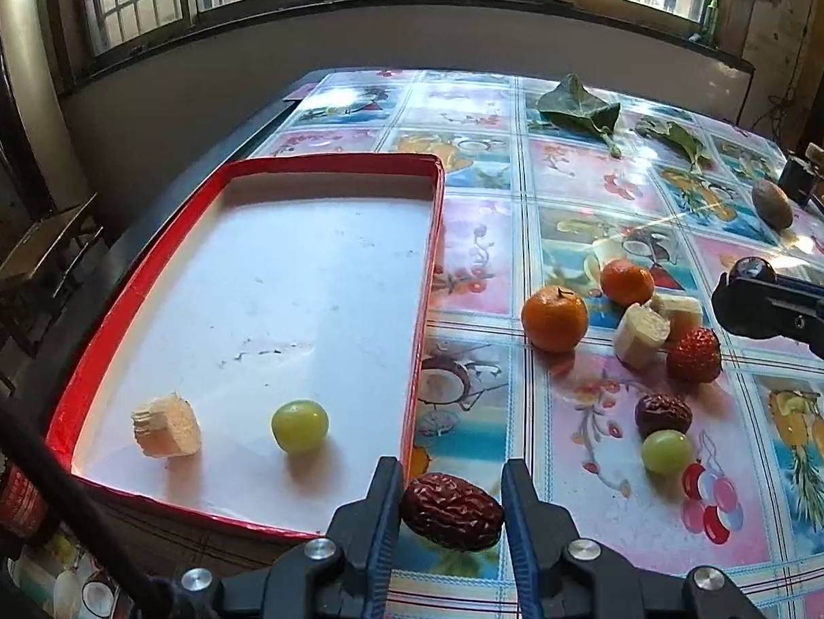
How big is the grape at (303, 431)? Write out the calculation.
True span ≈ 2.3 cm
Edge pixels: (288, 402), (312, 449)
Span in the image = √((312 - 288)² + (449 - 402)²) = 53 px
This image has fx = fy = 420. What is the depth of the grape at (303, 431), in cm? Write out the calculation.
Depth = focal length · true span / span in the image = 420 · 2.3 / 53 = 18.2 cm
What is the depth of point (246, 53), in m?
0.988
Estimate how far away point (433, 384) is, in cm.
21.2
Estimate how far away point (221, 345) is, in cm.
21.7
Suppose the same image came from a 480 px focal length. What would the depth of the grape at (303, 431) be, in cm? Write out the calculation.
Depth = focal length · true span / span in the image = 480 · 2.3 / 53 = 20.8 cm
